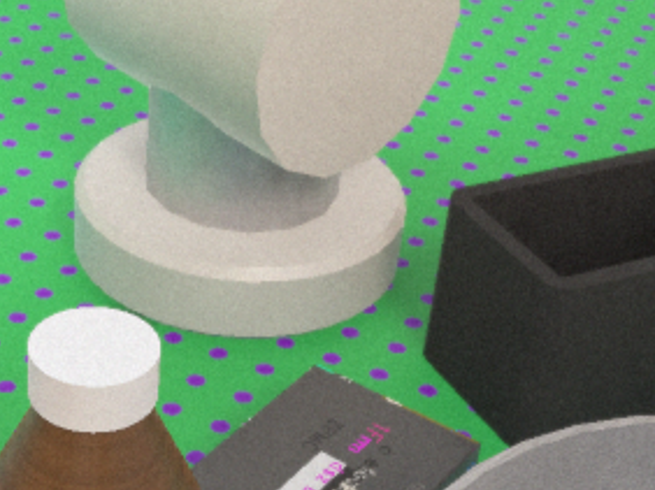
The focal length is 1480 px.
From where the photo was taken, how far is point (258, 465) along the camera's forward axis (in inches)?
19.62

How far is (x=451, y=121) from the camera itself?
2.575ft

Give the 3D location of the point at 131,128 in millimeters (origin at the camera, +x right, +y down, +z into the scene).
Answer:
(-89, -53, 670)

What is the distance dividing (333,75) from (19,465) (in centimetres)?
25.8

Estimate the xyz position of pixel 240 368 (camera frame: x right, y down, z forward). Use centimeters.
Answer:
(-3.5, 4.9, 58.6)

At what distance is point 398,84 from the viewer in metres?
0.588

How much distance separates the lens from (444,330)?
587 millimetres

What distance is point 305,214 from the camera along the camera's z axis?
61.4 cm

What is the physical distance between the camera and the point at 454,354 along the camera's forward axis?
0.584 metres

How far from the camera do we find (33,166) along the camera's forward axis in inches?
27.64

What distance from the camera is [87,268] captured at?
0.621 m
